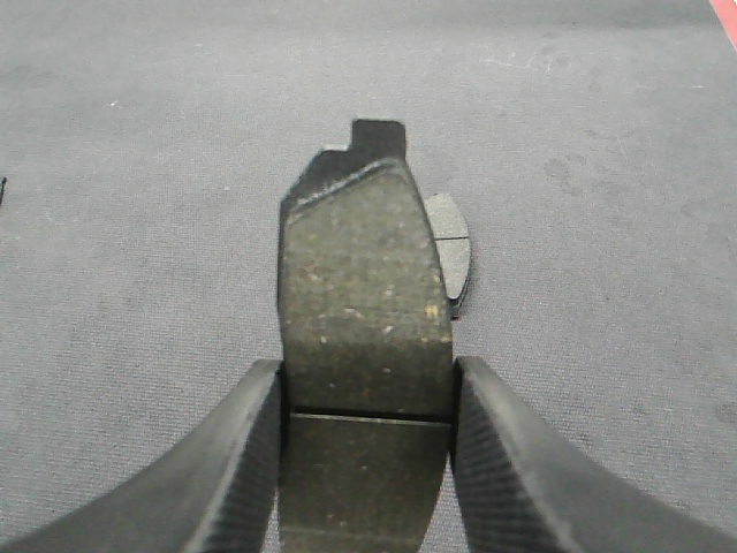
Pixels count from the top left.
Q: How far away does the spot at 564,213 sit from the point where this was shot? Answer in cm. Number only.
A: 44.9
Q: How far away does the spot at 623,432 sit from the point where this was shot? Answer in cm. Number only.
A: 33.5
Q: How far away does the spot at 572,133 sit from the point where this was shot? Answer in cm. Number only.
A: 51.3
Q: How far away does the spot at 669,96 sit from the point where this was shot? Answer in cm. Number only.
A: 54.1
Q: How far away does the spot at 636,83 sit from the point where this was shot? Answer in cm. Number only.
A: 55.6
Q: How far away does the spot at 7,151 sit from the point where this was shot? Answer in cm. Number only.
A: 52.8
